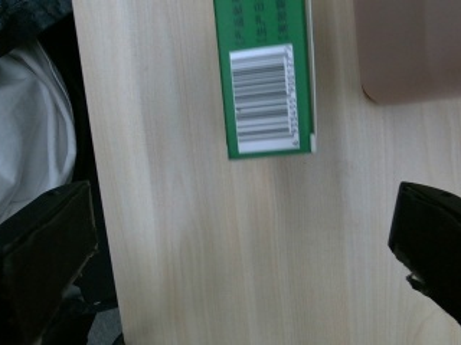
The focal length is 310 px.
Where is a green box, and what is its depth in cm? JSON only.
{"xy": [264, 26], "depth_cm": 9.2}
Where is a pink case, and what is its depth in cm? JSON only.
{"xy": [440, 45], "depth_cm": 13.7}
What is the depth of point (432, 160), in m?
0.227
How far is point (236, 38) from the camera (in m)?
0.093
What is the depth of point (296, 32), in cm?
9.1
